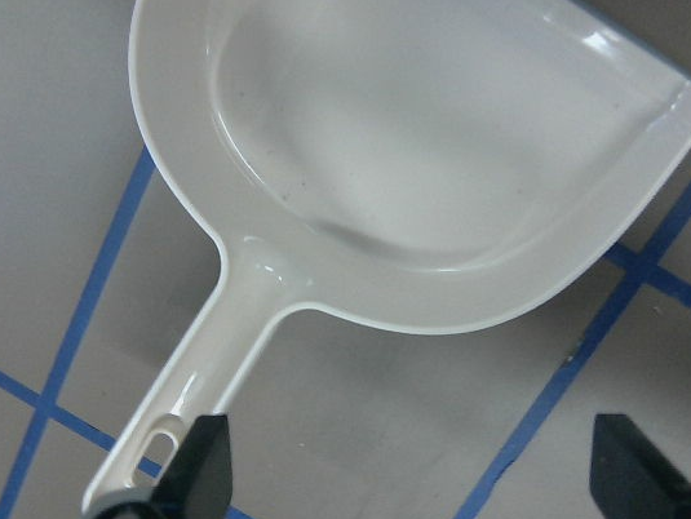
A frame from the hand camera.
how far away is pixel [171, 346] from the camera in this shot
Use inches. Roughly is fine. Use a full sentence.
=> From the viewpoint of this photo, pixel [171, 346] is 13 inches away.
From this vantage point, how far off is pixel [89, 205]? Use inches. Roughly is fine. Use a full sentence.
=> Relative to the camera, pixel [89, 205] sits at a depth of 13 inches.
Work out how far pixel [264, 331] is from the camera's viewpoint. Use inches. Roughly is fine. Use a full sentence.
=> Measured from the camera, pixel [264, 331] is 11 inches away.
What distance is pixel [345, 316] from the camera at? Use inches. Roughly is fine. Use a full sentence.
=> The estimated depth of pixel [345, 316] from the camera is 11 inches.
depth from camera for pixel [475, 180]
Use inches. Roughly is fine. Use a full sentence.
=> The picture puts pixel [475, 180] at a depth of 11 inches.
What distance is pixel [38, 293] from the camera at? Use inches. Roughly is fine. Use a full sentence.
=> The range from the camera to pixel [38, 293] is 14 inches.
